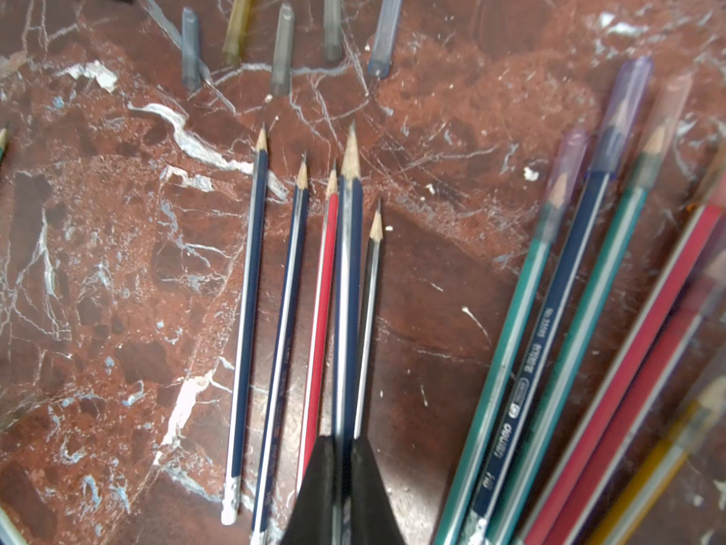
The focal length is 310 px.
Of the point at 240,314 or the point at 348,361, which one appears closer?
the point at 348,361

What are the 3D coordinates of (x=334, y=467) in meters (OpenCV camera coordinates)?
(-0.008, 0.048, 0.080)

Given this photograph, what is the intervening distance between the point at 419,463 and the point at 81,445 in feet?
0.595

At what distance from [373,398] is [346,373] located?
51 millimetres

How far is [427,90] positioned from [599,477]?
0.539ft

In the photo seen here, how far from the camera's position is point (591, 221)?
127mm

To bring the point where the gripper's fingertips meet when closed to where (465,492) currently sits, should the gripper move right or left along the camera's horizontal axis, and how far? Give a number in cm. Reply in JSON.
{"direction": "right", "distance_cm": 4.6}

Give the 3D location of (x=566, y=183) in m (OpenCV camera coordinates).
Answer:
(0.082, -0.034, 0.131)

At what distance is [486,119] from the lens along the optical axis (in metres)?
0.146

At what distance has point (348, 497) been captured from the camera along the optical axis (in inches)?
3.31

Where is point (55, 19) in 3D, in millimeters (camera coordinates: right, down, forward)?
(-221, -169, 203)

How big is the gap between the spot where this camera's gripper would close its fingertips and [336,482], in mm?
11

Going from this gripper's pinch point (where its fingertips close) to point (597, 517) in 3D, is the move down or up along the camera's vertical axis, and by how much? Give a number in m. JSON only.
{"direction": "down", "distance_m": 0.033}

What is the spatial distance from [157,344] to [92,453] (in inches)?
2.61

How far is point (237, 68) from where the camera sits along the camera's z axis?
17.3cm

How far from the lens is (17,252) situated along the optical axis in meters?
0.181

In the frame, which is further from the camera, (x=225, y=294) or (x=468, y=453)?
(x=225, y=294)

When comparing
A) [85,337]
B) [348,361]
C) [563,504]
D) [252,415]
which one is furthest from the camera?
[85,337]

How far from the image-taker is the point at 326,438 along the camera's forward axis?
0.090 m

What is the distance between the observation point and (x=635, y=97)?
130 millimetres

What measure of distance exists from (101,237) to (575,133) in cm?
25.1

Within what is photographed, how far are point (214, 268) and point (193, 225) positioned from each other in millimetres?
27

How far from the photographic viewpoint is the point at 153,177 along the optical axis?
17.2 cm

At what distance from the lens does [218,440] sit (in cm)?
14.5

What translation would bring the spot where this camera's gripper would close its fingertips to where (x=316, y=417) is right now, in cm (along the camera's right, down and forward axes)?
(-1.5, 0.9, 4.1)

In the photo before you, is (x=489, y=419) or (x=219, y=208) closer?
(x=489, y=419)

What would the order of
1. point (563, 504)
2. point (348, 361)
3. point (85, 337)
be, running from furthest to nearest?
point (85, 337), point (563, 504), point (348, 361)
